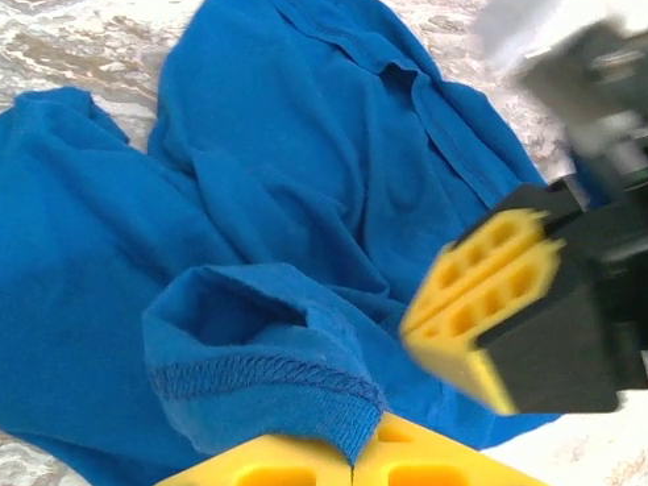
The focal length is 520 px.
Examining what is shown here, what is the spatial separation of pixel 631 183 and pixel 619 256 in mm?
27

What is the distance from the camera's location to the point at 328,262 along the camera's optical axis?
12.60 inches

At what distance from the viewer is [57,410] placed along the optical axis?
0.767ft

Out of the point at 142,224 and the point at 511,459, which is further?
the point at 511,459

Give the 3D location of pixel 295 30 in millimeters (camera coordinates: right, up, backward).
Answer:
(-23, 173, -423)

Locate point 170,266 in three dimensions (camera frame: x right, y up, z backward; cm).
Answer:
(-8.0, -1.2, -27.2)

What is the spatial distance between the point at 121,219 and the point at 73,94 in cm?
10.0

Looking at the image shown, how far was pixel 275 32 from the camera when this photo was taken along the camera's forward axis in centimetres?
40.9

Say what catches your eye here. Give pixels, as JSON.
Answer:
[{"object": "stitched hem", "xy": [265, 370]}]

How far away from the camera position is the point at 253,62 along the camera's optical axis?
39.1 cm

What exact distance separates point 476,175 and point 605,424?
0.198 metres

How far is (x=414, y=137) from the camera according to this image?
1.264 feet

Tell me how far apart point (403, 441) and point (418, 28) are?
1.584ft

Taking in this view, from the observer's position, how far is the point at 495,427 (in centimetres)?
30.7

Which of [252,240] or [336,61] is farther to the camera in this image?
[336,61]

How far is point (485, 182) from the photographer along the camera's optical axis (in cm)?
38.1

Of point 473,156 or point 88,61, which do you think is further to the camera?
point 473,156

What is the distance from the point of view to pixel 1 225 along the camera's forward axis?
0.839 ft
